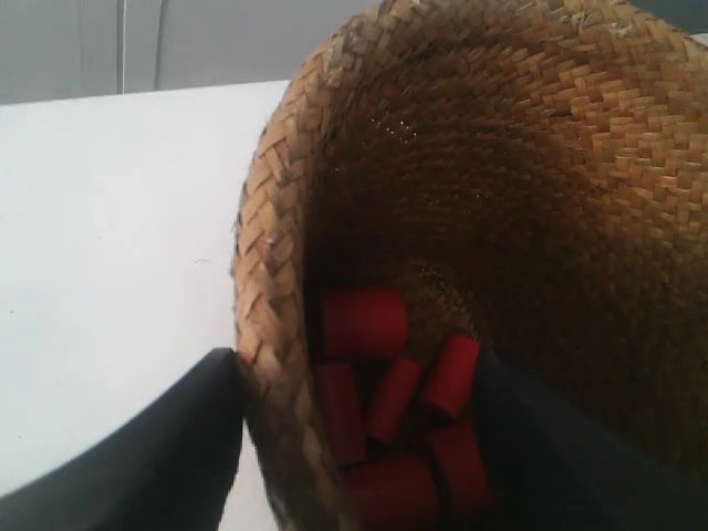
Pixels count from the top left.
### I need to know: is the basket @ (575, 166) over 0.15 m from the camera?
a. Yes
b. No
a.

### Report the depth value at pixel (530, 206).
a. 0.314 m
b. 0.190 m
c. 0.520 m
a.

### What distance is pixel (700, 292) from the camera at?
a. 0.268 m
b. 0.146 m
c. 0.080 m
a.

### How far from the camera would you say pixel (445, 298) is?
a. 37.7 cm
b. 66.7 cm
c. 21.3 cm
a.

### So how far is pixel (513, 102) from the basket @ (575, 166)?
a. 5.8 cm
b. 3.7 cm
a.

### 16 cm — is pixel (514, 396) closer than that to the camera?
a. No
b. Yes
b.

